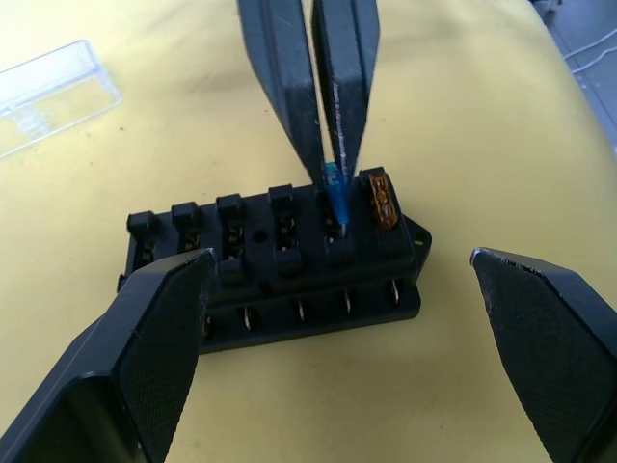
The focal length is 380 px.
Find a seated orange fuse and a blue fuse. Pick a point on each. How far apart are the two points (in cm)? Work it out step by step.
Seated orange fuse: pixel (381, 200), depth ≈ 11.2 cm
Blue fuse: pixel (337, 203), depth ≈ 11.2 cm
Difference across the image ≈ 1.3 cm
Depth difference = 11.2 - 11.2 = 0.0 cm
Total distance = sqrt(difference across the image^2 + depth difference^2) = sqrt(1.3^2 + 0.0^2) = 1.3 cm
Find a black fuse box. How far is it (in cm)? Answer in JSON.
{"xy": [275, 255], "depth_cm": 11.0}
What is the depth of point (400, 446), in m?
0.108
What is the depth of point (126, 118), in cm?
20.6
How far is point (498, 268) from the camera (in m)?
0.089
